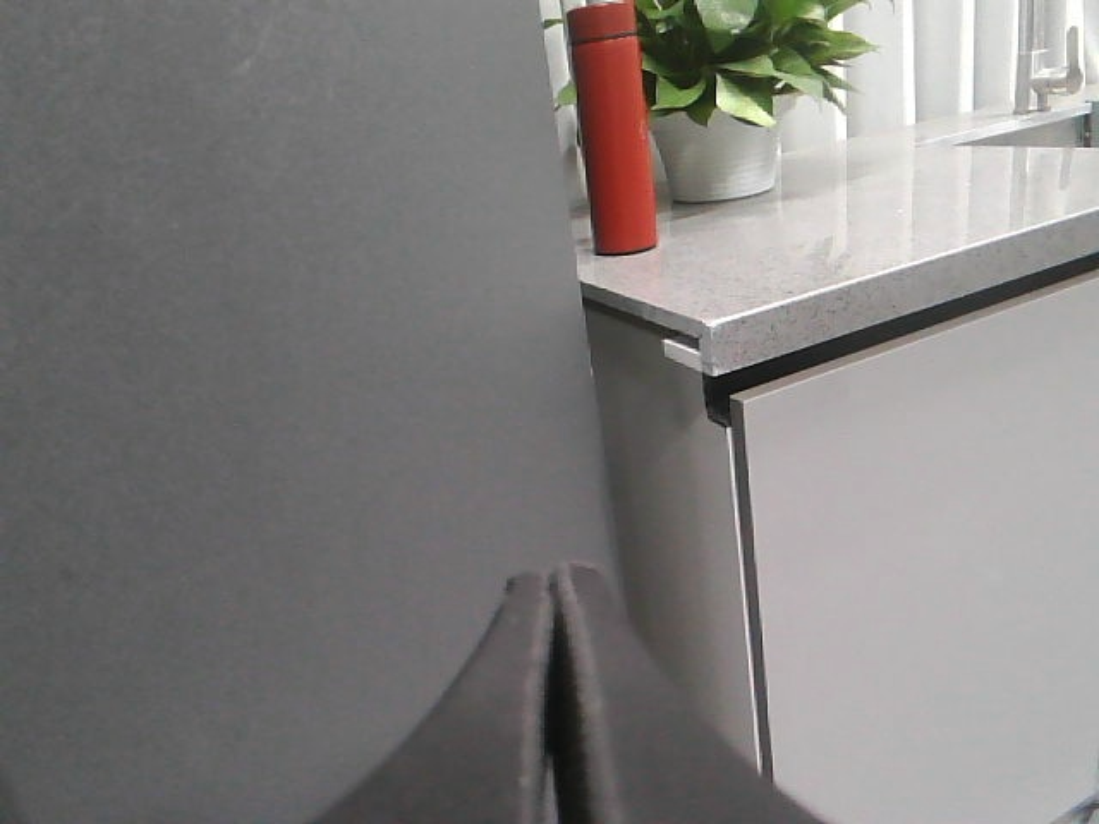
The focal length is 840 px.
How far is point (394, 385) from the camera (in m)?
0.550
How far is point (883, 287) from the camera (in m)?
0.733
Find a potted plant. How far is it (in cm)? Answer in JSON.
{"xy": [722, 88], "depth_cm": 107.1}
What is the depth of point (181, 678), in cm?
48.9
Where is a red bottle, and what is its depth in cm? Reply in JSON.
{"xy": [613, 129], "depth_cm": 88.3}
